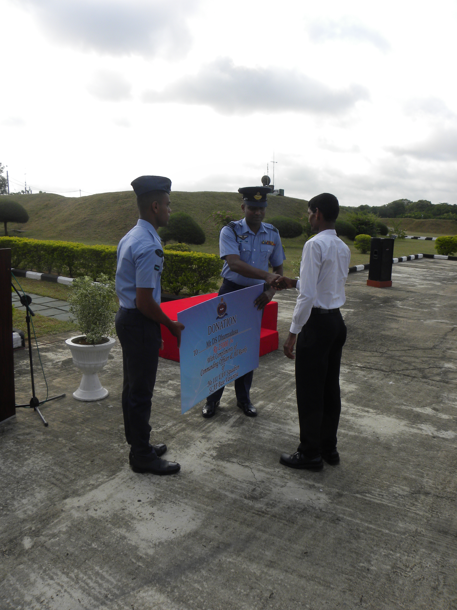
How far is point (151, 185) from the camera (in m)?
2.541
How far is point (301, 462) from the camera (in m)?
2.879
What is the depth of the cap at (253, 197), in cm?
336.9
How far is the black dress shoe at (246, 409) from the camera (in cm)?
372.7
